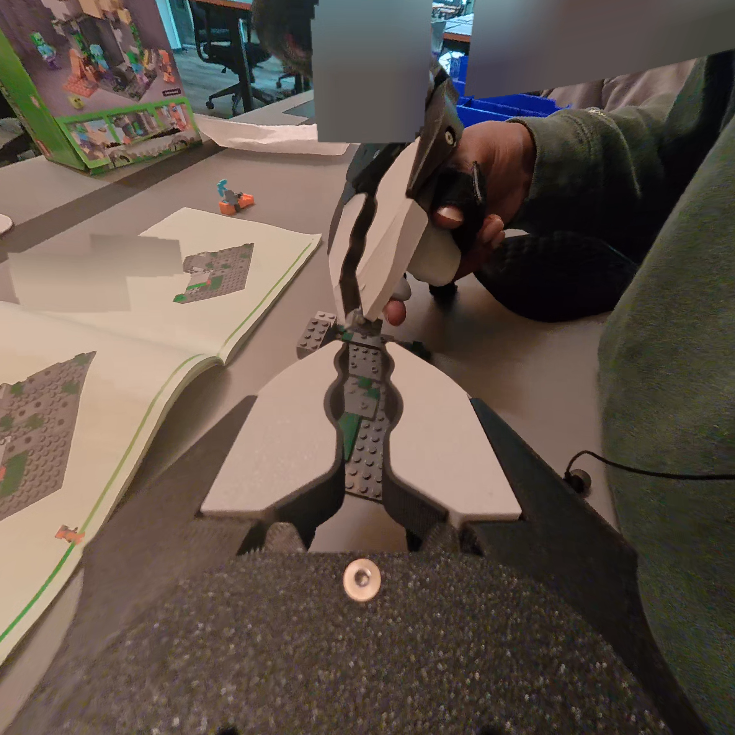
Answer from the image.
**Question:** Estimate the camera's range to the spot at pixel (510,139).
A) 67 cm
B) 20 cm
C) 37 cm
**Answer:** B

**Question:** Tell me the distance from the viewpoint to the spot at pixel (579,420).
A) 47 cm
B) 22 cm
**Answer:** B

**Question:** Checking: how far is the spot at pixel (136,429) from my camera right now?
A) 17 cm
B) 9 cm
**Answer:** A

